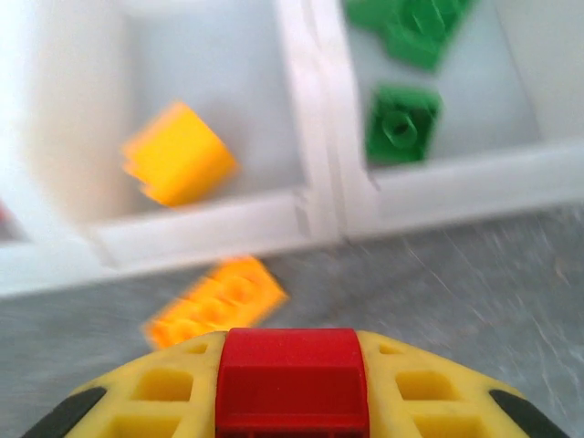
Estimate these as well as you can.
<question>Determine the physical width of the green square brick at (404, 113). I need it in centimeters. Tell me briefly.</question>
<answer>The green square brick at (404, 113) measures 3.0 cm across.</answer>
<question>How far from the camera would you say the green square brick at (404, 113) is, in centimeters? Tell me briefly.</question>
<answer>The camera is separated from the green square brick at (404, 113) by 16.8 cm.</answer>
